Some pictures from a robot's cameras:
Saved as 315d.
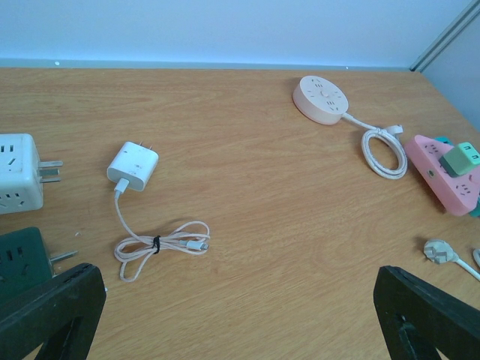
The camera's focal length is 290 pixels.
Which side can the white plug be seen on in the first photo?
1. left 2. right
1
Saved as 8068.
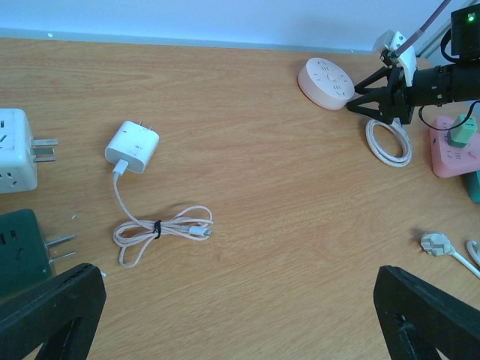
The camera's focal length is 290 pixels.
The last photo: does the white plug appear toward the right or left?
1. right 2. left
2
